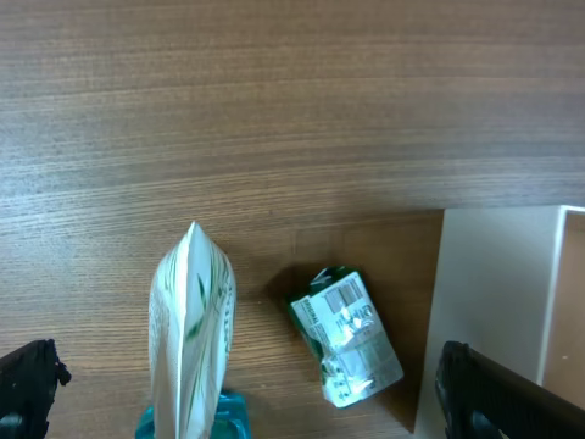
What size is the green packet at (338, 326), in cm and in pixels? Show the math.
True size ≈ 9.1 cm
Edges: (315, 275), (369, 396)
Size in the image = √((369 - 315)² + (396 - 275)²) = 133 px
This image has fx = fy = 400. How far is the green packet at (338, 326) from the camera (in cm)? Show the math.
Depth = focal length · true size / size in the image = 400 · 9.1 / 133 = 27.4 cm
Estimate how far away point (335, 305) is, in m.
0.271
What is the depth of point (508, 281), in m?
0.236
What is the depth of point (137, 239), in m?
0.288
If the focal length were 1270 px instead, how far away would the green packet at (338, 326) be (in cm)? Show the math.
Depth = focal length · true size / size in the image = 1270 · 9.1 / 133 = 86.9 cm
